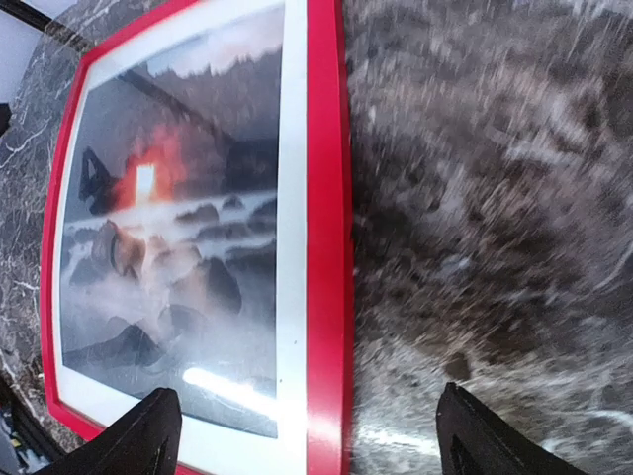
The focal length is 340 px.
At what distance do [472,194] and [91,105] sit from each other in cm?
37.4

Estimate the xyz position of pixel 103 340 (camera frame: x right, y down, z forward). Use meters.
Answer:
(-0.176, 0.089, 0.247)

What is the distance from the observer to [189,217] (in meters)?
0.223

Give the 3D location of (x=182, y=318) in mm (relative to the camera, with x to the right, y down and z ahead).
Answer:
(-85, 54, 216)

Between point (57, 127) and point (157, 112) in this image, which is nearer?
point (157, 112)

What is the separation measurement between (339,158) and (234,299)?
4.07 inches

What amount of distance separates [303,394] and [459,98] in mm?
193

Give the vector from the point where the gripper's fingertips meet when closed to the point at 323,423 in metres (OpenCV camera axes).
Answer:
(0.008, 0.048, 0.071)

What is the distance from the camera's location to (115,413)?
23.6 cm

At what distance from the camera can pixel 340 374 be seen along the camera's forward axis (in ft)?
0.540

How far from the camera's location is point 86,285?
263 millimetres

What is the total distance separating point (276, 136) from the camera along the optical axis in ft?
0.668

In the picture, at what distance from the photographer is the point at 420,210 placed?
17.8 centimetres

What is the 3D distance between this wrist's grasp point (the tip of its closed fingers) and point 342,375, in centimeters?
7.5

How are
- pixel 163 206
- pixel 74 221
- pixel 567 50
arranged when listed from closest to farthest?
pixel 567 50 < pixel 163 206 < pixel 74 221

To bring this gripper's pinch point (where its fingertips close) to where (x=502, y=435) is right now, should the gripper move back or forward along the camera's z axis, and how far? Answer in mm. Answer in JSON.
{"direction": "back", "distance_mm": 32}

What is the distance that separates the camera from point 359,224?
190 millimetres

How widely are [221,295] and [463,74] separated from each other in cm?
20.4

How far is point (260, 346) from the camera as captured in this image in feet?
0.624

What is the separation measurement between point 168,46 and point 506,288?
33.0 cm

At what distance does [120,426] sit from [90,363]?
0.249 meters

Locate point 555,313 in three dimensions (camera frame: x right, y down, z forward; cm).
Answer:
(13.1, 4.0, 14.3)

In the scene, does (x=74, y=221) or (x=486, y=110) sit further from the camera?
(x=74, y=221)

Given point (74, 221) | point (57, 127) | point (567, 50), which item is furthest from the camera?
point (57, 127)

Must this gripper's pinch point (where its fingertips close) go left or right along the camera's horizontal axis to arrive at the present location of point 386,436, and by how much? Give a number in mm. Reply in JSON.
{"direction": "right", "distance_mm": 44}

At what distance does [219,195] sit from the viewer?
215 mm

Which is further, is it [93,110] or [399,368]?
[93,110]
